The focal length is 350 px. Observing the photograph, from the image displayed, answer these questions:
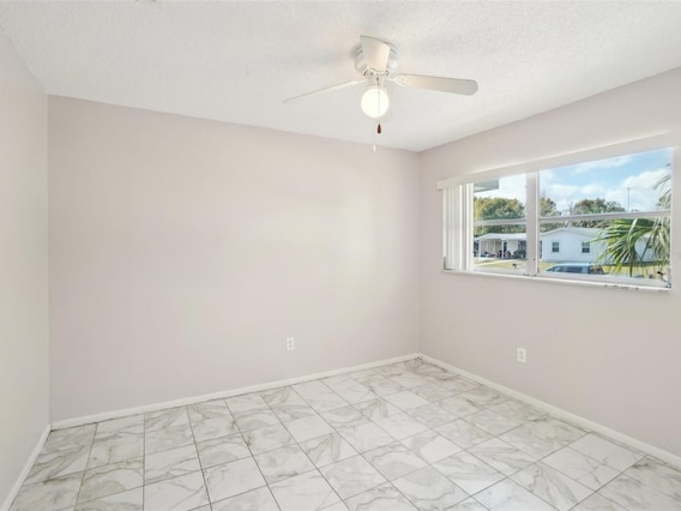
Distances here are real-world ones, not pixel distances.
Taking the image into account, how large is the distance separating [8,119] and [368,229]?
2.85 m

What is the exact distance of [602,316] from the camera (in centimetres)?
247

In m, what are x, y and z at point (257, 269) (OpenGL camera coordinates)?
(-0.75, -0.12, -3.17)

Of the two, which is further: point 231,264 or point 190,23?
point 231,264

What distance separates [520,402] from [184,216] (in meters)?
3.17

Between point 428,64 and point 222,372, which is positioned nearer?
point 428,64

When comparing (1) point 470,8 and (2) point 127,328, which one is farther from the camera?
(2) point 127,328

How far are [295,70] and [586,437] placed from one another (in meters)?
3.08

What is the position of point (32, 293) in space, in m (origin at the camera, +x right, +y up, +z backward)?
(-1.92, -0.24, -2.18)

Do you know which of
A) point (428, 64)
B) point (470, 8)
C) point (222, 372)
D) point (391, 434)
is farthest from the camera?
point (222, 372)

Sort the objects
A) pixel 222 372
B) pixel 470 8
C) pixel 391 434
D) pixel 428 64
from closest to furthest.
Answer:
pixel 470 8
pixel 428 64
pixel 391 434
pixel 222 372

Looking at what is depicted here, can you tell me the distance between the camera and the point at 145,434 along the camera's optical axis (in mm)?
2433

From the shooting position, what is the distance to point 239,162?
121 inches

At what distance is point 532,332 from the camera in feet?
9.59

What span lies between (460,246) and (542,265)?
0.87m

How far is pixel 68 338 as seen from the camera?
8.26 feet

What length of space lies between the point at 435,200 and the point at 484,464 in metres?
2.56

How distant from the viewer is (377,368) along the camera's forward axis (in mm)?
3766

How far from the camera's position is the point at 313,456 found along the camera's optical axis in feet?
7.24

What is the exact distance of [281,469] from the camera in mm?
2079

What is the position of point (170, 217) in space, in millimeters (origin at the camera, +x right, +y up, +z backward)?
(-1362, 303, -2816)

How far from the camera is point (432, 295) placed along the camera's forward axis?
395cm

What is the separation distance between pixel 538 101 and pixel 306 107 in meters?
1.72
